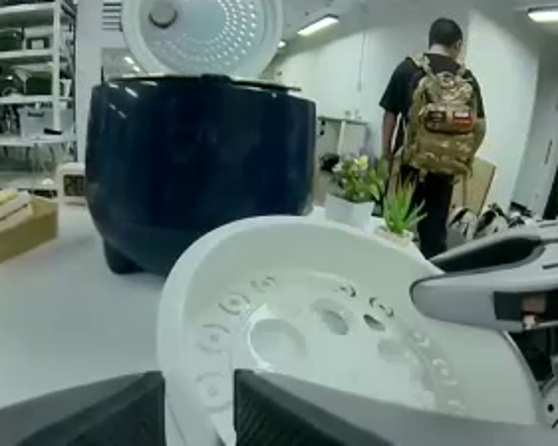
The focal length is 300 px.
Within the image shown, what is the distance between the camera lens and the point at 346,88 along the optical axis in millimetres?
4558

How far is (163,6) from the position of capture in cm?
39.5

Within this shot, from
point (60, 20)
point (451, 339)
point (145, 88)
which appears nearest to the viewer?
point (451, 339)

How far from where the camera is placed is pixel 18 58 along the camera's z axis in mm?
1809

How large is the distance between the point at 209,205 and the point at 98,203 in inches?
4.69

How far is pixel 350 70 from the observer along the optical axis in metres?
4.461

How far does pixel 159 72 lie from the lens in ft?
1.401

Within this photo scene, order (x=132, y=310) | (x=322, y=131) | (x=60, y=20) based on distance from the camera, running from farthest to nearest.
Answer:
1. (x=322, y=131)
2. (x=60, y=20)
3. (x=132, y=310)

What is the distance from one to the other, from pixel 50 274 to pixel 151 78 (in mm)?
246

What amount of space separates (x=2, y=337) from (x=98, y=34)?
3.241 m

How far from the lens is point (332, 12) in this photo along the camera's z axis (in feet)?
14.216

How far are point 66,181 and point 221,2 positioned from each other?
16.66 inches

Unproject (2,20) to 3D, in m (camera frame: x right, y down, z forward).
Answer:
(-2.405, -1.981, 1.696)

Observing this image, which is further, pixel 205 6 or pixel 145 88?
pixel 205 6

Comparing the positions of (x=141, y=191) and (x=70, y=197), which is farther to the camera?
(x=70, y=197)

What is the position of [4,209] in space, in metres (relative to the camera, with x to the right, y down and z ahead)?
(-0.336, -0.020, 0.272)

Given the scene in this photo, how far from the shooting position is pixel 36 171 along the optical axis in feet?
7.901

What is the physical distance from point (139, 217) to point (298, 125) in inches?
6.74

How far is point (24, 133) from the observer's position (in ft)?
6.605

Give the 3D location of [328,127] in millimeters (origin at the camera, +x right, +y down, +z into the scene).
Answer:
(766, -1404, 4475)

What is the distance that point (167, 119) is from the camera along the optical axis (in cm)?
22.6

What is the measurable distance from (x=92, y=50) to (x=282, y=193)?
3.178 m

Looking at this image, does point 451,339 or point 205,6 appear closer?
point 451,339
